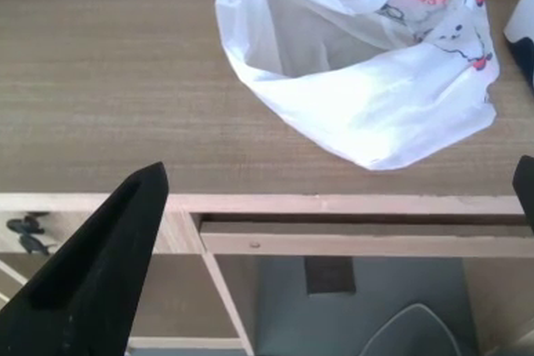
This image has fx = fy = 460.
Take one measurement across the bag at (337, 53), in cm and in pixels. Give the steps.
Actual span ≈ 22.5 cm
Edge pixels: (226, 53), (494, 53)
Apparent span = 494 - 226 = 268 px
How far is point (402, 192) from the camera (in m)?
0.379
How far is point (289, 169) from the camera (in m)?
0.392
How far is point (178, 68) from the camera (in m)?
0.460
